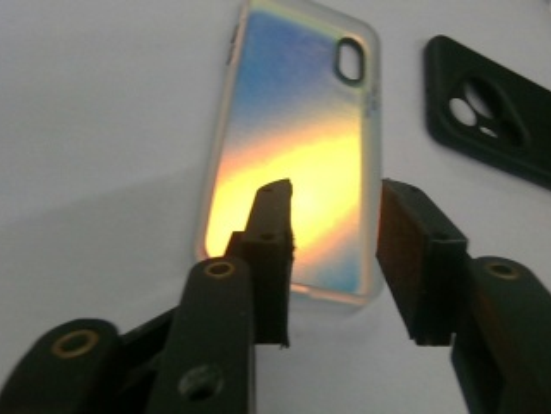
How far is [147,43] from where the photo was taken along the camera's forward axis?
158 mm

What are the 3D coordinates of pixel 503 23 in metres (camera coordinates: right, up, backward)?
(0.174, 0.140, -0.272)

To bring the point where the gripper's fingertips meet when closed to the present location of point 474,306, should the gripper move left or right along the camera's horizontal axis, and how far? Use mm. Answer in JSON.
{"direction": "right", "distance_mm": 20}

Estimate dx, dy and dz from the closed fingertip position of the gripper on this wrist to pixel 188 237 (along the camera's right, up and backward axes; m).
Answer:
(-0.047, -0.009, -0.024)

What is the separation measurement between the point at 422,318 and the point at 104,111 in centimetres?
12.8

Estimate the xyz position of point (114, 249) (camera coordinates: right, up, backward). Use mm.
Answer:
(-53, -14, -126)

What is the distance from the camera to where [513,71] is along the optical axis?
0.253 m

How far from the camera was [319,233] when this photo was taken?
153mm

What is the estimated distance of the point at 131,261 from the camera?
12.6 centimetres

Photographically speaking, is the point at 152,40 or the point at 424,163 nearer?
the point at 152,40

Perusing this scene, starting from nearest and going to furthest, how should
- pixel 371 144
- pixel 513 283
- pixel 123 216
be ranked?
pixel 513 283 < pixel 123 216 < pixel 371 144

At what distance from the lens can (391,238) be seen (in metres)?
0.095

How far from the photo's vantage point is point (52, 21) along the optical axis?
0.147m

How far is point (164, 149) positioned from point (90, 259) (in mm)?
47

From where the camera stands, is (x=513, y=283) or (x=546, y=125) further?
(x=546, y=125)

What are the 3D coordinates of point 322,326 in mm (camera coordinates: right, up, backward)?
(18, -45, -139)

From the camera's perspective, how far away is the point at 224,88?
0.163m

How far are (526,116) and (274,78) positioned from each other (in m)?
0.160

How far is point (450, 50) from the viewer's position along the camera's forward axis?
0.216 meters

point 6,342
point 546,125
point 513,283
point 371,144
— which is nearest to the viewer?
point 513,283

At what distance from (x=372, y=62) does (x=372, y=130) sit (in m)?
0.045

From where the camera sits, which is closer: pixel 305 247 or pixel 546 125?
pixel 305 247

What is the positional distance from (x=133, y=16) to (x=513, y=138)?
0.207 meters

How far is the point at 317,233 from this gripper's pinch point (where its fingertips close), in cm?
4.3

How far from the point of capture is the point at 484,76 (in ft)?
0.711

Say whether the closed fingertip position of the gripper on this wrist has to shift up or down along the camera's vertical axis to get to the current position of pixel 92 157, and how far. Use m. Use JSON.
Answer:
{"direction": "up", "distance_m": 0.019}

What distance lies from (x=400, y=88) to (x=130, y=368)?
0.627 feet
